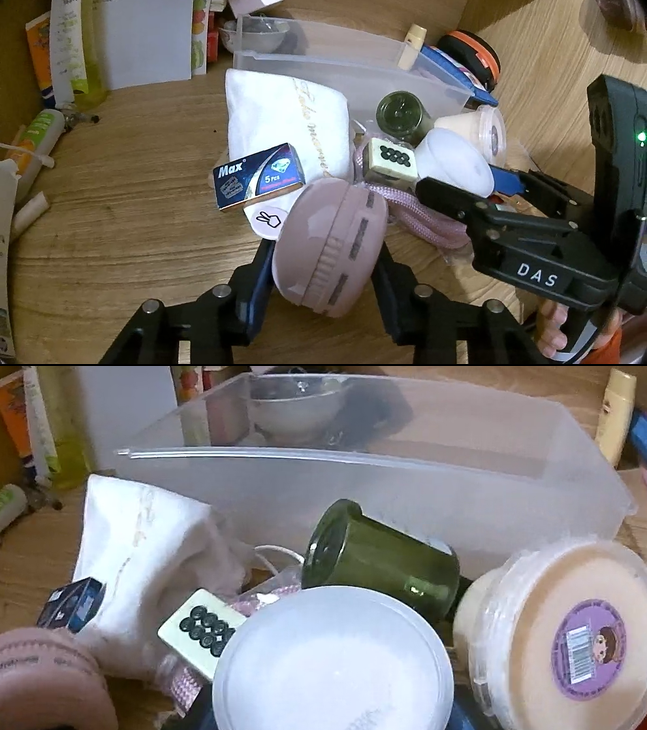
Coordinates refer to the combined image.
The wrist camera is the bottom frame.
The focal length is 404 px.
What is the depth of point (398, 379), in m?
0.264
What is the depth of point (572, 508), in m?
0.137
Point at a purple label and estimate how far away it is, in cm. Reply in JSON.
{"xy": [568, 642], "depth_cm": 9.5}
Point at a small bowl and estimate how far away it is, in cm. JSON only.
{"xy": [297, 410], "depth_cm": 30.8}
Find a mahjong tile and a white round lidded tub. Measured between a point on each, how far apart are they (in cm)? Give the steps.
Mahjong tile: at (202, 632), depth: about 13.1 cm
White round lidded tub: at (333, 688), depth: about 9.9 cm
Offset across the image: about 4.5 cm
Depth offset = 13.1 - 9.9 = 3.2 cm
Total distance = sqrt(offset across the image^2 + depth offset^2) = sqrt(4.5^2 + 3.2^2) = 5.5 cm
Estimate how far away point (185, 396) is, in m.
0.309
